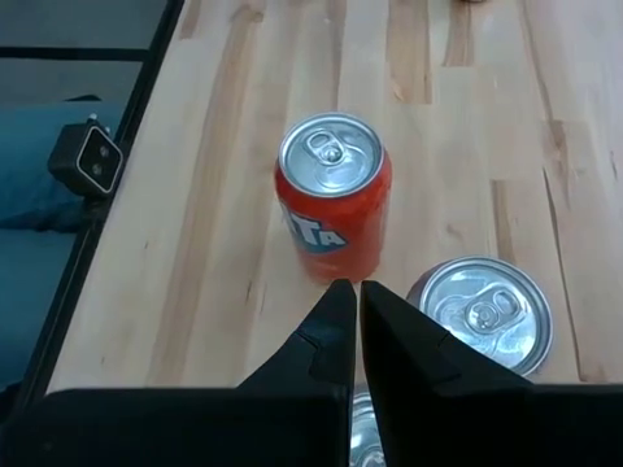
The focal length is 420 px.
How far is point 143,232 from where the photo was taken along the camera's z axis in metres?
0.352

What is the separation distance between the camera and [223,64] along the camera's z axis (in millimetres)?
431

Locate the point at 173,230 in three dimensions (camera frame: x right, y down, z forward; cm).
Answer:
(-11.3, -0.3, 35.0)

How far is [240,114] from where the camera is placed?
15.68 inches

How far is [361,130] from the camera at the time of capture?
225 mm

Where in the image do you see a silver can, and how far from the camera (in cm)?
(482, 311), 17.4 cm

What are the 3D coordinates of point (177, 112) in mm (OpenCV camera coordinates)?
(-129, -117, 408)

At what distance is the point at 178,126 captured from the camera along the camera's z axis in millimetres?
399

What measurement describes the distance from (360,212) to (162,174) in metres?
0.226

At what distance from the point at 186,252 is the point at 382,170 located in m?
0.191

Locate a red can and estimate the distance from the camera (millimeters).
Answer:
(330, 213), 214 millimeters

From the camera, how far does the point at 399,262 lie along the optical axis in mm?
316

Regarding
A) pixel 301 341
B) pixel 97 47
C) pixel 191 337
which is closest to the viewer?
pixel 301 341

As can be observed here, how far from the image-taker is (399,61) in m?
0.408

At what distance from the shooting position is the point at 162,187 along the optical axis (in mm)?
370

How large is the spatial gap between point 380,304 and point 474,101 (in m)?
0.346

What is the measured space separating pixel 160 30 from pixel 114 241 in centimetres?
25.7

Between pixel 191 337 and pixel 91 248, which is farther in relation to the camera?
pixel 91 248

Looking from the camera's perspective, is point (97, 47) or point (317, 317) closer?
point (317, 317)
